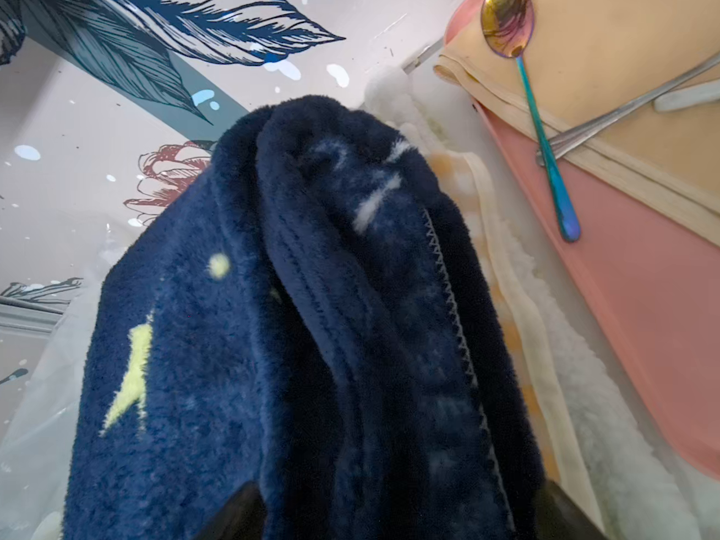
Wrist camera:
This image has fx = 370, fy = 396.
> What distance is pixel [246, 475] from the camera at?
140mm
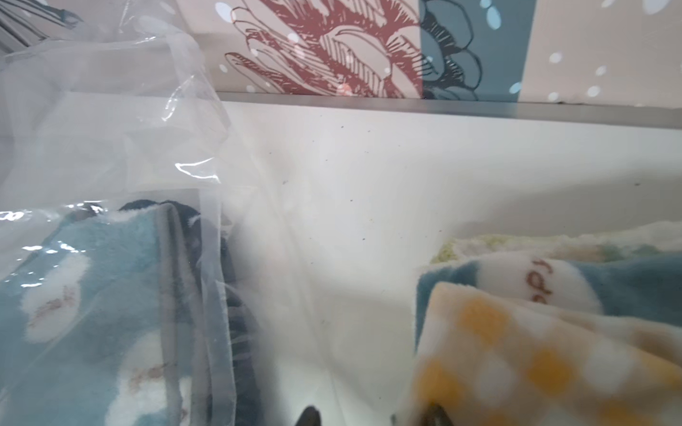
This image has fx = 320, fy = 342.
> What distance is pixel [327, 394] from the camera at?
208mm
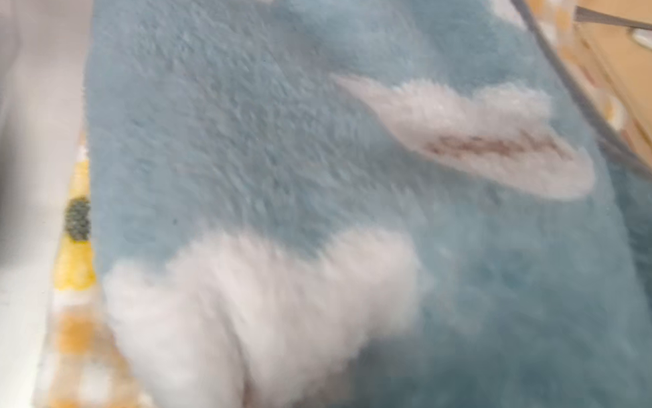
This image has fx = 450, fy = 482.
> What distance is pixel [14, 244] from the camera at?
255mm
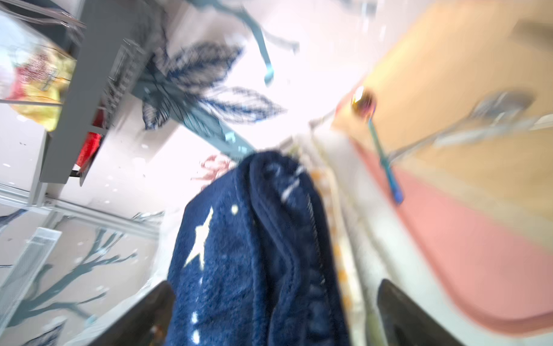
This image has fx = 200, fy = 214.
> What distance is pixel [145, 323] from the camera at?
74mm
